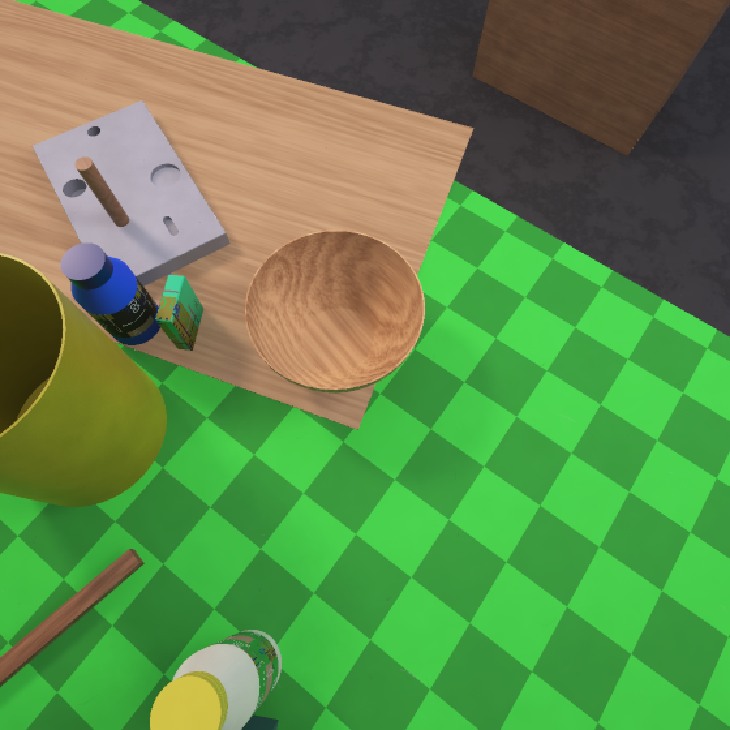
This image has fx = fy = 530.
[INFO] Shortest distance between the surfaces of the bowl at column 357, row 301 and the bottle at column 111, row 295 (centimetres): 8.5
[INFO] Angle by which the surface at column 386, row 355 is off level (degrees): 50
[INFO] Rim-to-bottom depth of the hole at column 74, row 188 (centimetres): 1.4
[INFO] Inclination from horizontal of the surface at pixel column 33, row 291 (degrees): 90
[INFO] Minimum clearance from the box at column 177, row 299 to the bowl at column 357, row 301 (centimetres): 5.3
